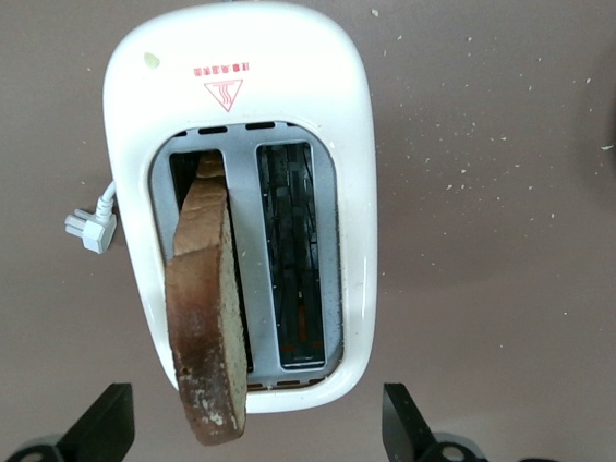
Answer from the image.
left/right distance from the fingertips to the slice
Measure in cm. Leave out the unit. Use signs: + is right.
-1.9
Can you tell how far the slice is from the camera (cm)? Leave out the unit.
15.0
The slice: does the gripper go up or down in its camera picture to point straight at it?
up
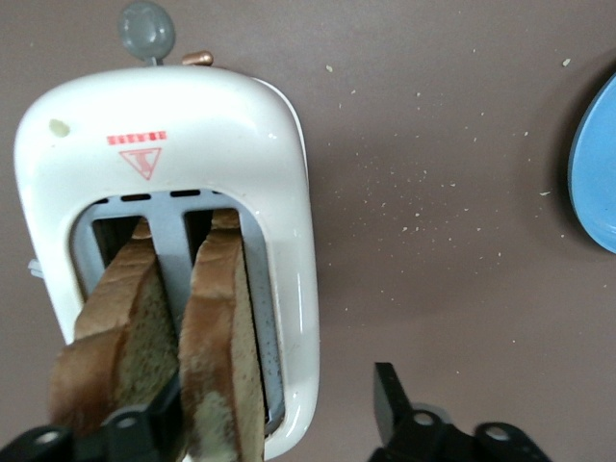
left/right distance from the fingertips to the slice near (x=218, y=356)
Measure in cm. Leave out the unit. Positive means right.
-1.9
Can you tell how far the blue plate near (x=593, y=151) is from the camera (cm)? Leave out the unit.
32.3
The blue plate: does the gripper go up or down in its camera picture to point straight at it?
up
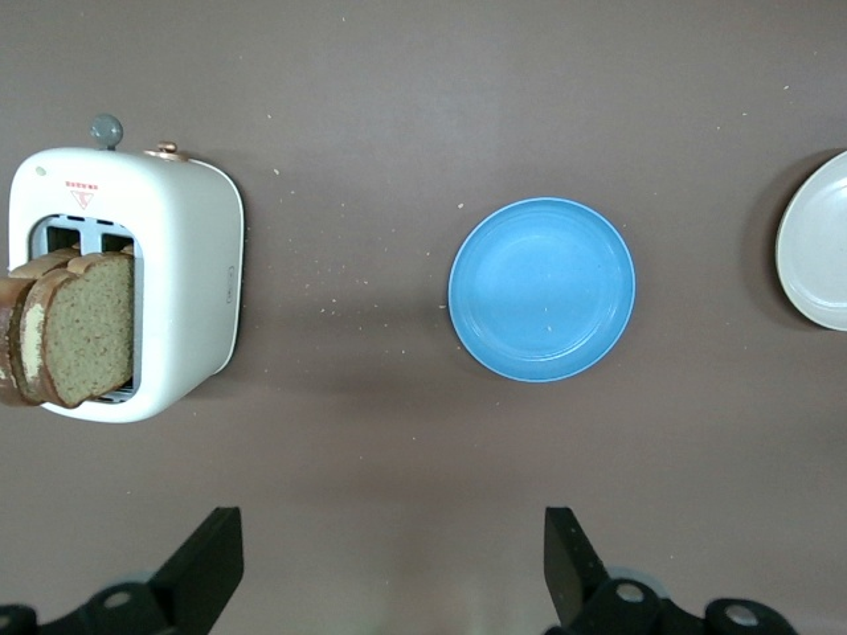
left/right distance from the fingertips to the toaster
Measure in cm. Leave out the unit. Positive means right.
-19.4
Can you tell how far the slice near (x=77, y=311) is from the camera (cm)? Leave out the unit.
36.2
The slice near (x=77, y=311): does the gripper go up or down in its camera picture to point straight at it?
up
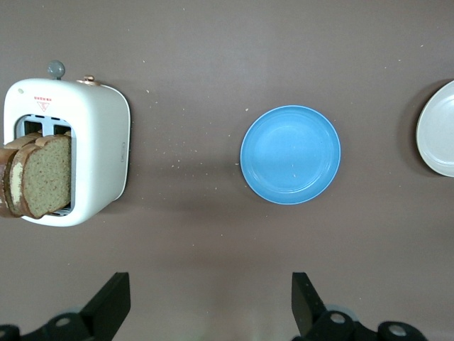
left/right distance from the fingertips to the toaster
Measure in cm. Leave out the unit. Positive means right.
-19.4
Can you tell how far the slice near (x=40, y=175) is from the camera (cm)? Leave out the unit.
36.2
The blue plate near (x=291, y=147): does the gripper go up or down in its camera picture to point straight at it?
up
